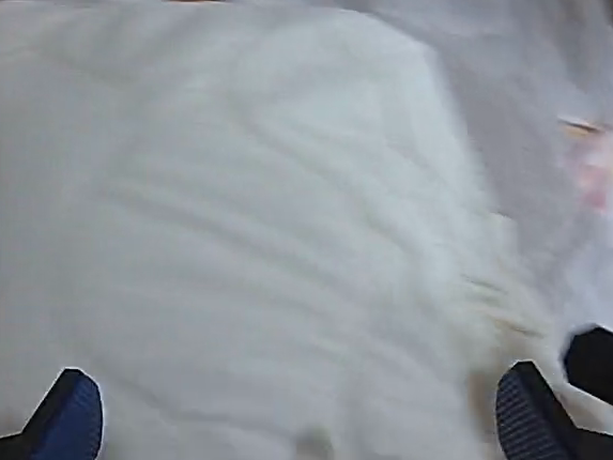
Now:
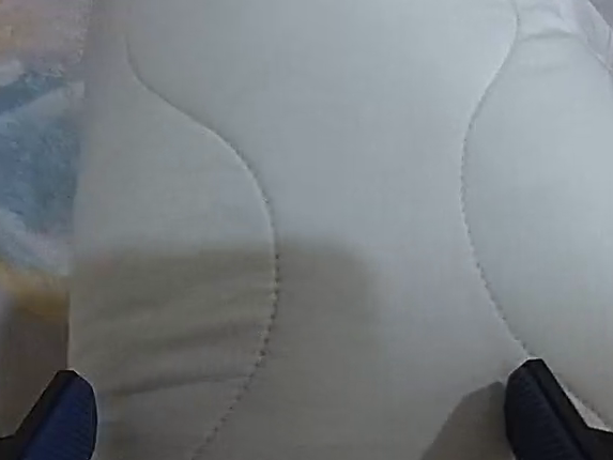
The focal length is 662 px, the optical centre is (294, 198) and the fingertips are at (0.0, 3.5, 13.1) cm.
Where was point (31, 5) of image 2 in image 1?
[10, 141]
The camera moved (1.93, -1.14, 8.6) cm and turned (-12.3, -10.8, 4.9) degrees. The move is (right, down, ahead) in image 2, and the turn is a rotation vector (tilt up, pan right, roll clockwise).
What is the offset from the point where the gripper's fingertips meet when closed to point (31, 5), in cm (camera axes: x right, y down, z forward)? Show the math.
In image 1: (10, 141)
Lens distortion: large, but it mostly cancels out here
With the camera's turn undone = (10, 141) rotated by (12.3, 10.8, -4.9) degrees = (131, 20)
Parallax in x = 131 − 31 = 100 px
Pixels from centre = 131 − 294 = -163 px
Depth = (focal length × move right − pixels from centre × move ahead) ÷ parallax = (662 × 1.93 − (-163) × 8.6) ÷ 100 = (1277.66 − (-1401.8)) ÷ 100 = 2679.46 ÷ 100 = 26.8 cm
Right of the camera ≈ -11.7 cm
Down from the camera ≈ -8.6 cm
Offset = (right, down, depth) − fingertips = (-11.7, -8.6, 26.8) − (0.0, 3.5, 13.1) = (-11.7, -12.1, 13.7) cm
Between the fingers? no
